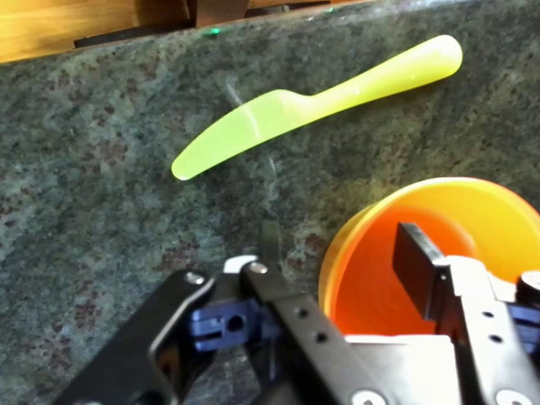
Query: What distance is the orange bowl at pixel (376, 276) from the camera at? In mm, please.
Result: 225 mm
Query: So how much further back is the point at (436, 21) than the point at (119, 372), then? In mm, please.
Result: 155 mm
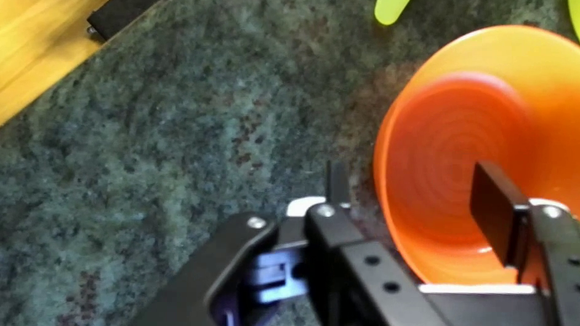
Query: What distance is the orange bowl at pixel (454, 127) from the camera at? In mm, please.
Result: 219 mm
